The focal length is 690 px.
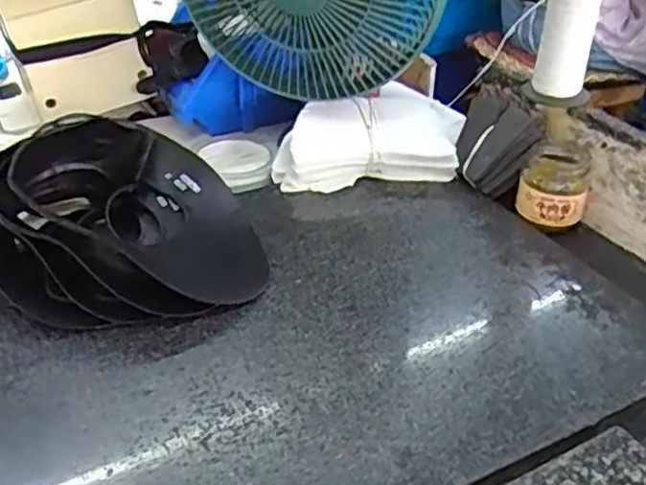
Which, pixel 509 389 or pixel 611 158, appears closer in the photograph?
pixel 509 389

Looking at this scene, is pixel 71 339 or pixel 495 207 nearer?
pixel 71 339

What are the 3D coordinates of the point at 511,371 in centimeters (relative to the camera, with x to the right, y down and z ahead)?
(12.8, 8.8, 47.0)

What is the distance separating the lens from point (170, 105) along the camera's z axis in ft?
2.662

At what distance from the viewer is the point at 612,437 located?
41.9 cm

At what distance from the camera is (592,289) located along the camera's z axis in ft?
1.789

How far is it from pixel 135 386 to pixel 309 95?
1.124 ft

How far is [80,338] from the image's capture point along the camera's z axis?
0.489m

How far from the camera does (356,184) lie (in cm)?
68.7

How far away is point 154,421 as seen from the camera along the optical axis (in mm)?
428

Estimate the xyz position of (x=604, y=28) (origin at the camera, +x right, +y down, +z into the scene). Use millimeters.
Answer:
(659, -502, 1617)

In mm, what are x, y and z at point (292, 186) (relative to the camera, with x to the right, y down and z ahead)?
(-30, -55, 676)

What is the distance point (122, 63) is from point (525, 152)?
46.6cm

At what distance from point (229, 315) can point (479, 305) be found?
19.0 centimetres

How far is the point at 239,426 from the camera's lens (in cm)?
42.5

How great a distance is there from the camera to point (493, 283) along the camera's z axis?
1.812 ft

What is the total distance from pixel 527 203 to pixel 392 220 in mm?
125

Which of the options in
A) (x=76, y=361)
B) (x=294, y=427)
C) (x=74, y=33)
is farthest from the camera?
(x=74, y=33)

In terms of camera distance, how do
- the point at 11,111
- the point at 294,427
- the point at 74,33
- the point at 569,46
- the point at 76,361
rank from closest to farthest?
the point at 294,427
the point at 76,361
the point at 569,46
the point at 74,33
the point at 11,111

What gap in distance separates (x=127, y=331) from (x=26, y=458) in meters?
0.112

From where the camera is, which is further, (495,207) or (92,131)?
(495,207)

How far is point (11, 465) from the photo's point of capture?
1.347 ft

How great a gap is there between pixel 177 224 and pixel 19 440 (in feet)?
0.734
